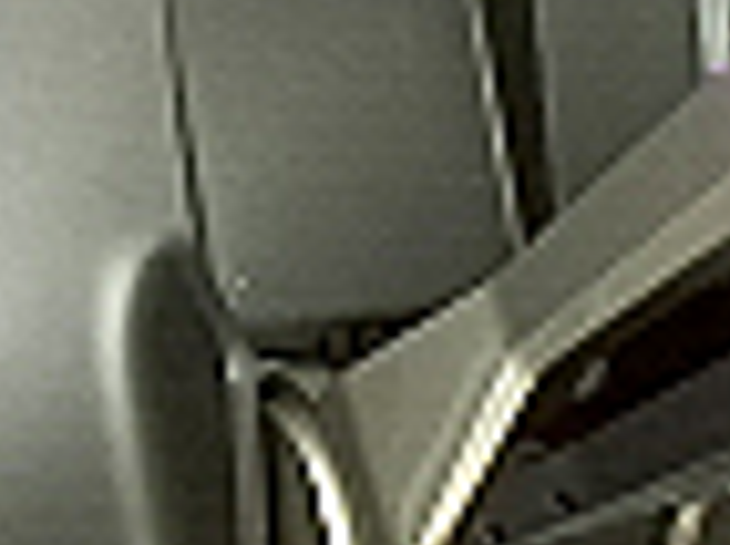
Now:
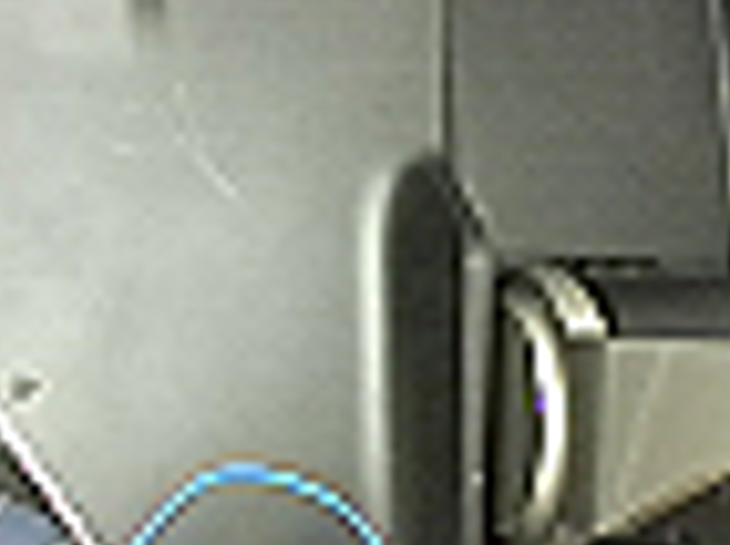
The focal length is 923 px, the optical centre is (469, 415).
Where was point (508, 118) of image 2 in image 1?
[260, 175]
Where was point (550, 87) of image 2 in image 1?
[304, 135]
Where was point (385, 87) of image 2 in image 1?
[109, 165]
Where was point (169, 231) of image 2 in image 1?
out of view
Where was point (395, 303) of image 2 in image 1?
[148, 420]
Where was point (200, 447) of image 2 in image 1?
out of view
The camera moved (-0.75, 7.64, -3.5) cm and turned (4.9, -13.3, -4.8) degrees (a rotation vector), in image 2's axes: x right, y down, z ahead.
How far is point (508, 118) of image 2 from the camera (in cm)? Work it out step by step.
Match in image 1: (260, 175)
Lens distortion: small
With the camera's turn undone = (260, 175) rotated by (-4.9, 13.3, 4.8) degrees = (496, 255)
Disparity in y = 255 - 118 = 137 px
Pixels from centre = 255 - 415 = -160 px
Depth = (focal length × move down - pixels from centre × move ahead) / disparity = (923 × 7.64 - (-160) × (-3.5)) / 137 = (7051.72 - 560) / 137 = 6491.72 / 137 = 47.4 cm
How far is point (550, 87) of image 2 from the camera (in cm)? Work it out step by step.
Match in image 1: (304, 135)
Lens distortion: small
With the camera's turn undone = (304, 135) rotated by (-4.9, 13.3, 4.8) degrees = (541, 219)
Disparity in y = 219 - 87 = 132 px
Pixels from centre = 219 - 415 = -196 px
Depth = (focal length × move down - pixels from centre × move ahead) / disparity = (923 × 7.64 - (-196) × (-3.5)) / 132 = (7051.72 - 686) / 132 = 6365.72 / 132 = 48.2 cm
